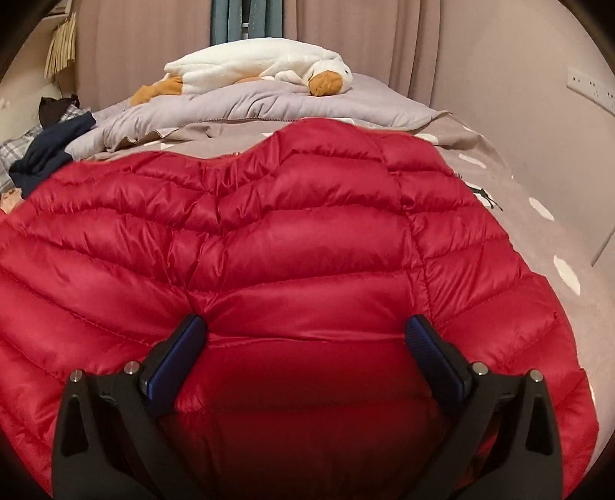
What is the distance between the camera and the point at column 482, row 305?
about 9.4 centimeters

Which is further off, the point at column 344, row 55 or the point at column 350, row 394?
the point at column 344, row 55

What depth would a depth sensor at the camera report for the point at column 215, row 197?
about 11.4 centimeters

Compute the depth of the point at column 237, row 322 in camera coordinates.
about 9.8 centimeters

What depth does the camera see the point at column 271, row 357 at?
about 9.1 centimeters

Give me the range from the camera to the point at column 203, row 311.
about 10.0 centimeters

